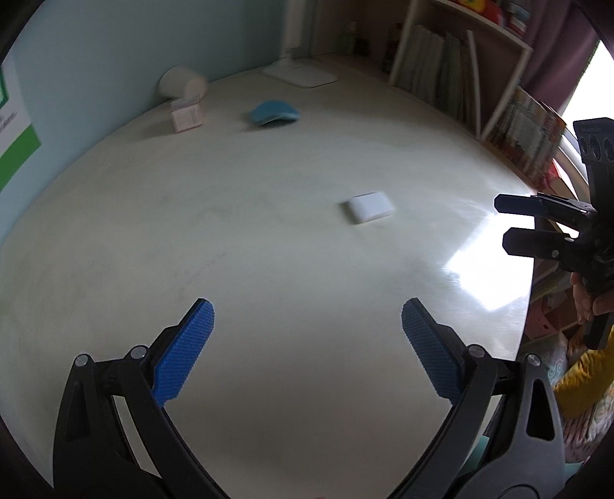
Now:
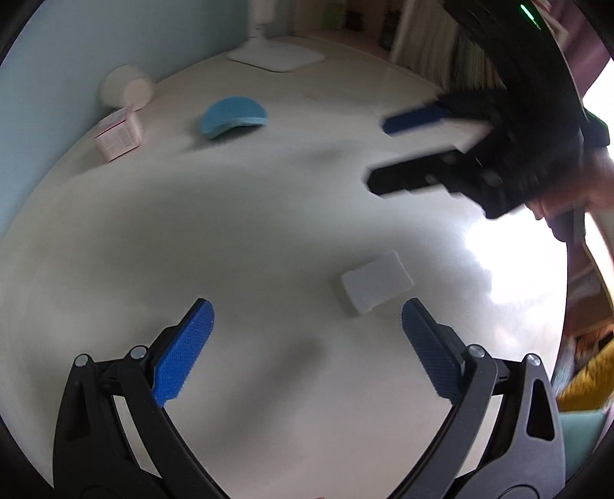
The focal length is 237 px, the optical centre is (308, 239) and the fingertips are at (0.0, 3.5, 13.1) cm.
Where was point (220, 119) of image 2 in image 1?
[267, 112]
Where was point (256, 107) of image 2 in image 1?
[291, 108]
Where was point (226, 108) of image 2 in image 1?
[270, 106]
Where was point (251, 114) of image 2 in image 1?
[289, 112]
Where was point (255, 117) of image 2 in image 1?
[292, 113]
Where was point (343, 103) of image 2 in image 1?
[351, 112]
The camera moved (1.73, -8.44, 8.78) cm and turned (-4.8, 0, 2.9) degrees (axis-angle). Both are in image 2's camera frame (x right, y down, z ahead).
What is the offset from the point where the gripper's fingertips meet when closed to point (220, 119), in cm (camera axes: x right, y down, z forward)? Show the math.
In image 1: (267, 112)
Lens distortion: too large to triangulate
Estimated depth ≈ 19.6 cm
Right of the camera ≈ -8.4 cm
Down from the camera ≈ -11.6 cm
From the fingertips = (right, down, depth) - fingertips = (-8.4, -11.6, 19.6) - (0.0, 3.5, 13.1) = (-8.4, -15.1, 6.5) cm
Would closing now pinch that exact spot? no
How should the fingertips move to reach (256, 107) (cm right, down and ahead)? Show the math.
In image 1: (291, 108)
Lens distortion: too large to triangulate
Estimated depth ≈ 21.1 cm
Right of the camera ≈ -5.3 cm
Down from the camera ≈ -13.5 cm
From the fingertips = (right, down, depth) - fingertips = (-5.3, -13.5, 21.1) - (0.0, 3.5, 13.1) = (-5.3, -17.0, 8.0) cm
Would closing now pinch that exact spot? no
